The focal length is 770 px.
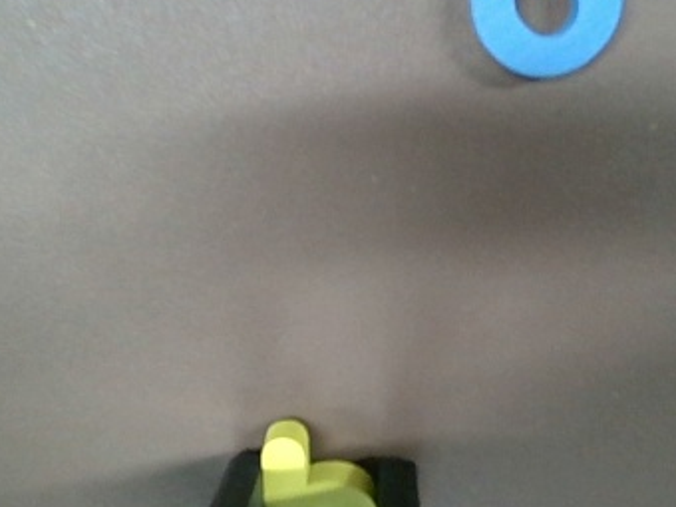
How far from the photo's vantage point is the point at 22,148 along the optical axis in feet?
0.480

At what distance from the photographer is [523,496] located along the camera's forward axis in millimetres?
158

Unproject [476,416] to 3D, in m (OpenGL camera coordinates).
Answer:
(0.028, -0.033, -0.154)

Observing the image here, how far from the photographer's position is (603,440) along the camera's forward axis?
0.503ft

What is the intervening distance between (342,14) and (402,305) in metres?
0.055

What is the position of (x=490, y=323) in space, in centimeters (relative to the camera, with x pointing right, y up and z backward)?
(3.0, -1.3, -14.9)

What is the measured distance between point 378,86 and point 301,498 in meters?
0.079

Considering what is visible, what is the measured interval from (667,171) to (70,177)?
0.111 meters

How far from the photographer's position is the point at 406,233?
0.145 metres

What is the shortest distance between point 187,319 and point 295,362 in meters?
0.023

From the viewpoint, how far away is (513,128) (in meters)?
0.138

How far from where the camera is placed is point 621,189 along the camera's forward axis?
0.140 m

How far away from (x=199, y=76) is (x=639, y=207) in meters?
0.084

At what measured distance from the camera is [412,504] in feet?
0.455

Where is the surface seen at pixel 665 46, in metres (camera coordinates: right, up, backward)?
(0.058, 0.037, -0.132)

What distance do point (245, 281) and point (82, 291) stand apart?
0.032m

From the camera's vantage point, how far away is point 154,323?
0.504ft

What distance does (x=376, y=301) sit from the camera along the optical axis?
14.9cm
